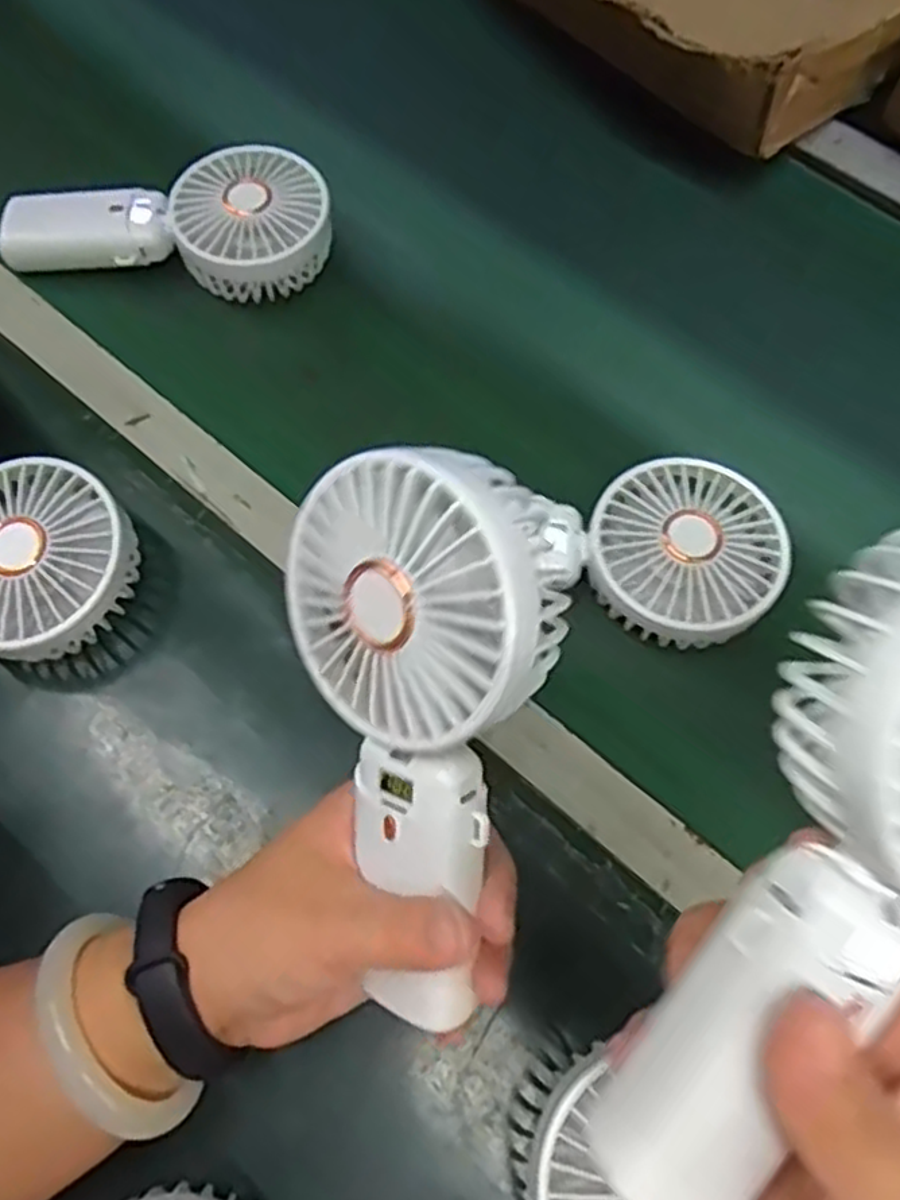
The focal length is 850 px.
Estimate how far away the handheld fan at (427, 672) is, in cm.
28.1
